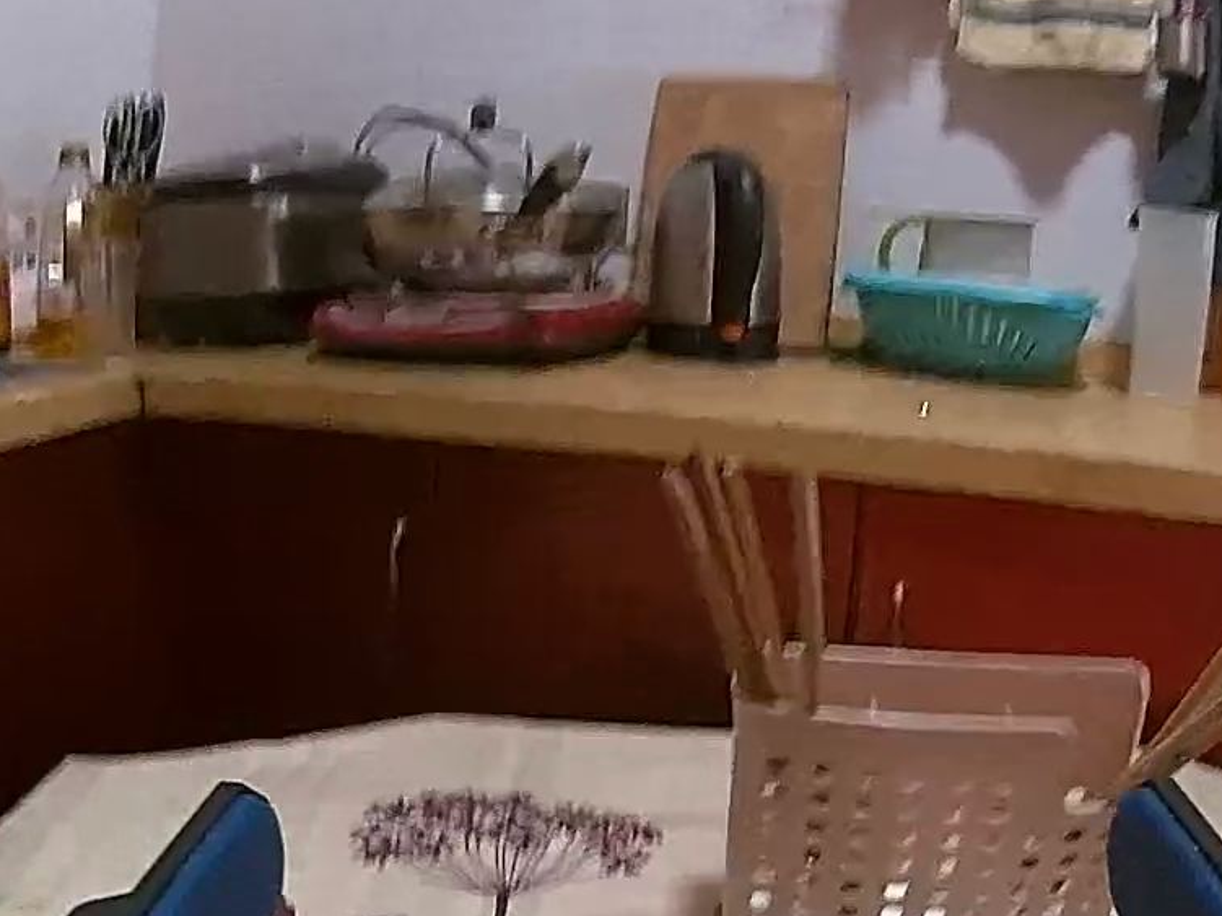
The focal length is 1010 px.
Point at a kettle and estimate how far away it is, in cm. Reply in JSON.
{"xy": [713, 303], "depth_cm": 103.6}
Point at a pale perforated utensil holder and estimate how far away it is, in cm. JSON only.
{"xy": [921, 825], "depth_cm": 39.0}
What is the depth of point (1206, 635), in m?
0.719
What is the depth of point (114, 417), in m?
0.873
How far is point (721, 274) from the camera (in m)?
1.028
